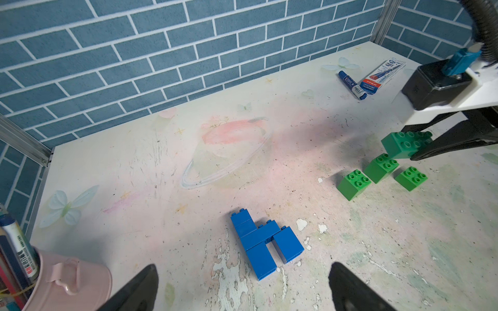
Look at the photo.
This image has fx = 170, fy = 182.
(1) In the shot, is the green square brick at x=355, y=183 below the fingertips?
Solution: no
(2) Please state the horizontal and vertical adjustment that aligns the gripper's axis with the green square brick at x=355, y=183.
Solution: 194 millimeters right / 72 millimeters down
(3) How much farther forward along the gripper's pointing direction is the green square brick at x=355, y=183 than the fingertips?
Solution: 194 millimeters
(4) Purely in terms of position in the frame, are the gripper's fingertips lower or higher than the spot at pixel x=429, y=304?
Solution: higher
